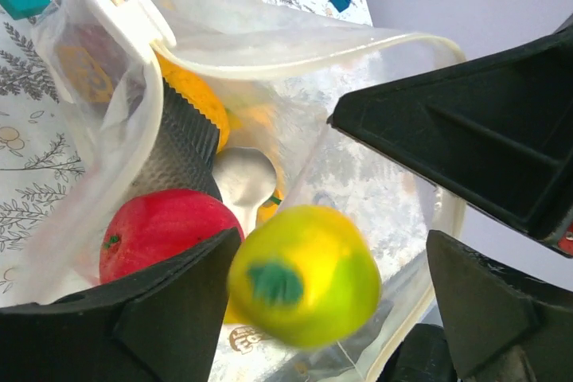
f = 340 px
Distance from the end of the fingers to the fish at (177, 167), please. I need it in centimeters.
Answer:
About 11.9 cm.
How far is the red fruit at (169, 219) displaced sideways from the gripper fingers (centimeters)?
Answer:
Left by 8.7 cm.
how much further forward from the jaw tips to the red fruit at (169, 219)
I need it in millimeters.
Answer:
About 25 mm.
